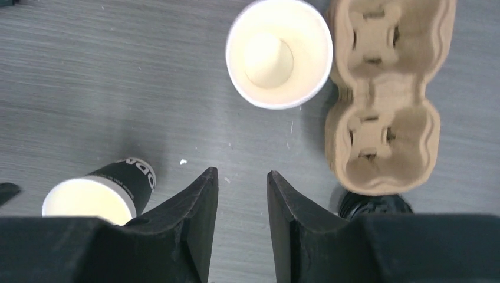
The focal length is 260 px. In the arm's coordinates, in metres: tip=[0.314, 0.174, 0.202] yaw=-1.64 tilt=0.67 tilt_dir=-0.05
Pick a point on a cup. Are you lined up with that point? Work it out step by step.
Cup: at (261, 46)
Spot straight below the gripper: (245, 129)
Offset right in the image ≈ 0.019 m
Offset up in the image ≈ 0.103 m
Image right, in the arm's axes = (cos(yaw), sin(yaw)) = (cos(-1.64), sin(-1.64)) = (-0.069, -0.998)
Image up, in the arm's axes = (-sin(yaw), cos(yaw)) = (0.998, -0.069)
Move = offset right × image right + offset up × image up = 0.019 × (-0.069, -0.998) + 0.103 × (0.998, -0.069) = (0.101, -0.026) m
New position = tip + move = (0.314, 0.174) + (0.101, -0.026) = (0.415, 0.148) m
Distance to move = √(0.101² + (-0.026)²) = 0.104 m
Lined up (within 0.02 m)? 0.104 ≥ 0.02, so no
